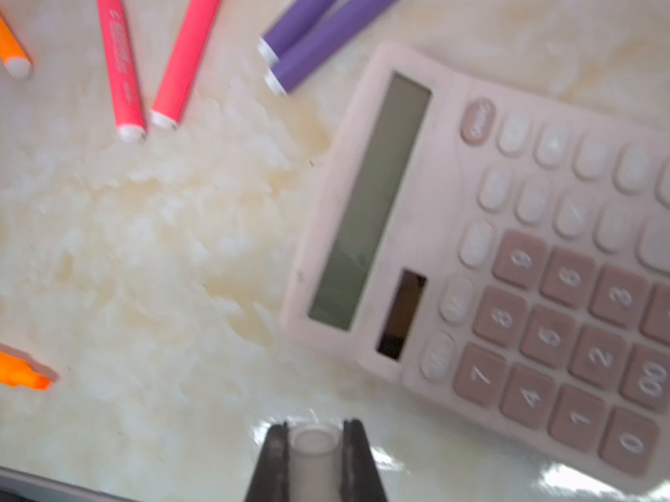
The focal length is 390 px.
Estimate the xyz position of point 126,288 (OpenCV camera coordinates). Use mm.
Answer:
(-124, 20, 223)

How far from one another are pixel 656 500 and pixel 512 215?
10.8 centimetres

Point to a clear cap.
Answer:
[313,477]

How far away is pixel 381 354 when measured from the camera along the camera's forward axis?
0.515 feet

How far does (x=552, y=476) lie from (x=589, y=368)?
47 millimetres

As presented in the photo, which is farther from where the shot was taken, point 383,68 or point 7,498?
point 7,498

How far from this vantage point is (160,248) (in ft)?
0.72

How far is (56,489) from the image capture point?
22.1 centimetres

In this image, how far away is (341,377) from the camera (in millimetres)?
186

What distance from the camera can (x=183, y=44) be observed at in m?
0.21

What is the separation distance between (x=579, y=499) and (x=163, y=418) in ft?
0.63

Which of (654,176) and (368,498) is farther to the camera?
(654,176)

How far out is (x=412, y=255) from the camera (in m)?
0.16

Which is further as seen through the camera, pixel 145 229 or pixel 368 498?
pixel 145 229

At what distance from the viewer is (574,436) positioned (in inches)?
5.73

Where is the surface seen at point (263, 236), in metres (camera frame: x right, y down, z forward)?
(-0.039, -0.008, 0.203)

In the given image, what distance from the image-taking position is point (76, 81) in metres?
0.25

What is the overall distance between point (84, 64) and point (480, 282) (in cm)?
28.1
